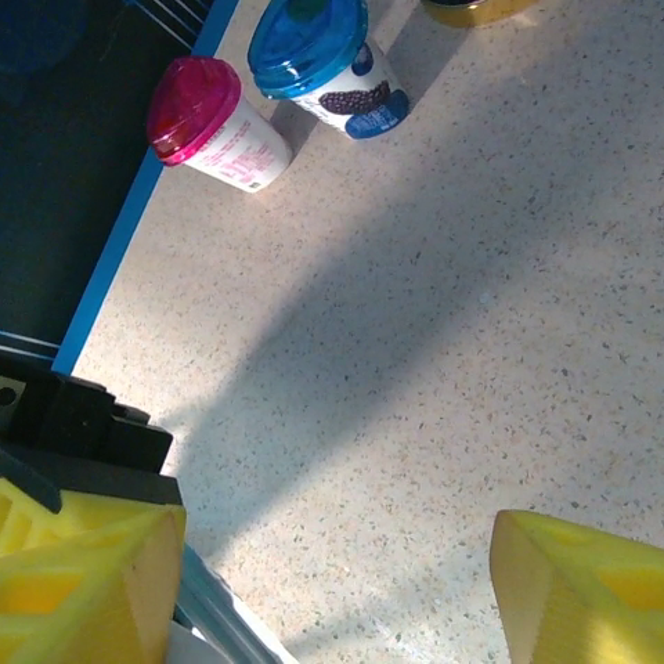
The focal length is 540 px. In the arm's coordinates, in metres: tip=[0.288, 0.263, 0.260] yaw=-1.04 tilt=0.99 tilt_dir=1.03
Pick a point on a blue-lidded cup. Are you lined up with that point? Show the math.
Blue-lidded cup: at (313, 56)
Spot straight below the gripper: (610, 539)
Gap right in the image ~ -0.114 m
Gap up in the image ~ 0.316 m
Image right, in the arm's axes = (cos(yaw), sin(yaw)) = (cos(-1.04), sin(-1.04)) = (0.506, -0.862)
Image up, in the arm's axes = (-sin(yaw), cos(yaw)) = (0.862, 0.506)
Move = gap right * image right + gap up * image up = -0.114 * (0.506, -0.862) + 0.316 * (0.862, 0.506) = (0.215, 0.258) m
Goal = tip + move = (0.288, 0.263) + (0.215, 0.258) = (0.503, 0.521) m
Distance to move = sqrt(0.215**2 + 0.258**2) = 0.336 m
Lined up (within 0.02 m)? 0.336 >= 0.02, so no
